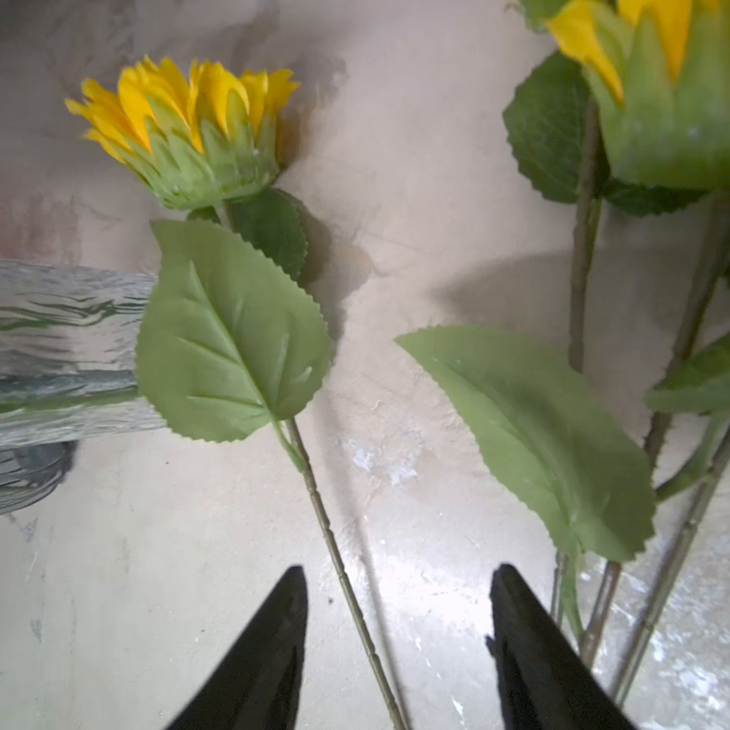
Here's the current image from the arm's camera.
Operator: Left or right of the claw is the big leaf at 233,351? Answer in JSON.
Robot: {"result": "left"}
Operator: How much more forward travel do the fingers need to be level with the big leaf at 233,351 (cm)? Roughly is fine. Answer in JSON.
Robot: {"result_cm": 5}
